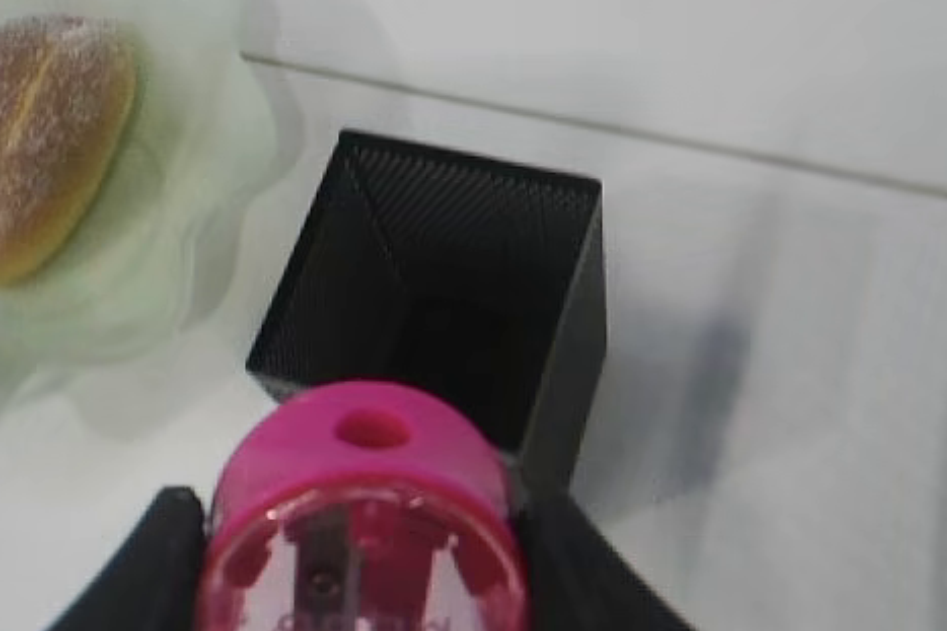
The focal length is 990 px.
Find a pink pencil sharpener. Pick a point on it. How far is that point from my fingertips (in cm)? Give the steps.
Where the fingertips would meet: at (355, 511), depth ≈ 12.1 cm
Pink pencil sharpener: at (363, 599), depth ≈ 10.8 cm
Forward = object depth − fingertip depth = 10.8 − 12.1 = -1.3 cm
Right of the fingertips ≈ 0.1 cm
Down from the fingertips ≈ 0.7 cm
Distance = √(forward² + right² + down²) = √((-1.3)² + 0.1² + 0.7²) = 1.5 cm
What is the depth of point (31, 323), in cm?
39.4
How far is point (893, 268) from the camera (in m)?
0.33
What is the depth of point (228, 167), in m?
0.39
